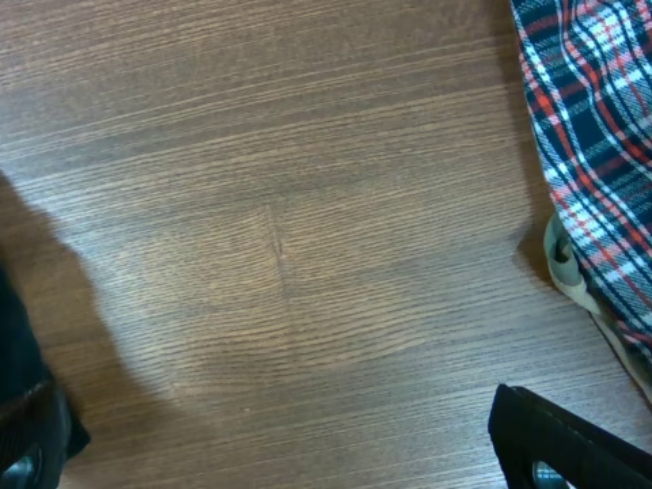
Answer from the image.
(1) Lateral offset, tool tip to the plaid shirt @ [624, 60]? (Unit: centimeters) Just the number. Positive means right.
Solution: 18.6
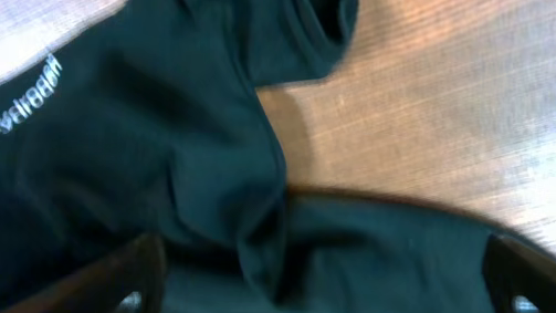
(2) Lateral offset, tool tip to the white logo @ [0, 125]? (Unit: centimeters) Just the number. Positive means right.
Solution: -21.1
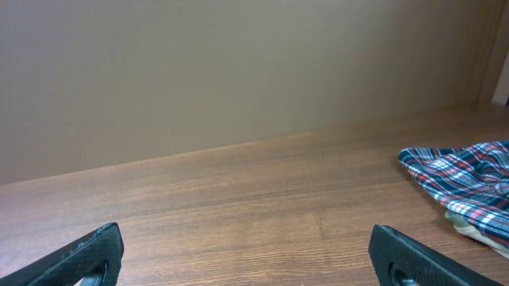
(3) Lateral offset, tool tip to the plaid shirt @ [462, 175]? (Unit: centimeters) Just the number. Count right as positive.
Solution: 30.4
